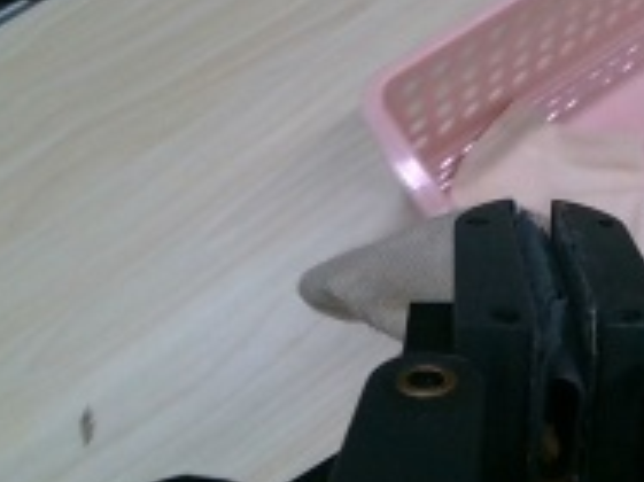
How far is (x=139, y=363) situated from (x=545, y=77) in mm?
238

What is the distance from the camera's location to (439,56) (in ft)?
0.991

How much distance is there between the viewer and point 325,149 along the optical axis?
0.385 meters

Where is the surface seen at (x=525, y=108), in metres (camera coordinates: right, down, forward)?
(0.100, -0.065, 0.354)

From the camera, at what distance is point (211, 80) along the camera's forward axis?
409mm

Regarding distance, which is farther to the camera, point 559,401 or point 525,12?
point 525,12

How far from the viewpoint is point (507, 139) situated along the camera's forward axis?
34.7cm

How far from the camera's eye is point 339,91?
1.296 feet

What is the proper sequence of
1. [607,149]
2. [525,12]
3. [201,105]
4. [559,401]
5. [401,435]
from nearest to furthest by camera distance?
[401,435] < [559,401] < [525,12] < [607,149] < [201,105]

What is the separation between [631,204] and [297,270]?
160 millimetres

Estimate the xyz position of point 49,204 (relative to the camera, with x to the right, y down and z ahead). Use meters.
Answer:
(-0.131, -0.018, 0.400)

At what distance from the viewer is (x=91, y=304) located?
1.238 ft

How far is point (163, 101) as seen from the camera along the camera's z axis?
410 mm

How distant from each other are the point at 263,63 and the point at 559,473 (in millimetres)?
349

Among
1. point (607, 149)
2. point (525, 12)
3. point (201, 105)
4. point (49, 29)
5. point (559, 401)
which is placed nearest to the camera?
point (559, 401)

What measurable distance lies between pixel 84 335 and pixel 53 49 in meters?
0.162

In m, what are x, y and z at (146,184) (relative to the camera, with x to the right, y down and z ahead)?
(-0.085, -0.029, 0.394)

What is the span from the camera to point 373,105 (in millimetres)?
292

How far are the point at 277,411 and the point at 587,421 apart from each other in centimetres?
27.6

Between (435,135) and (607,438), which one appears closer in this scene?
(607,438)

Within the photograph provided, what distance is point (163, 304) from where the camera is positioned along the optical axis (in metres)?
0.371

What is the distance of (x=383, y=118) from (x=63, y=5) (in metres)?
0.240
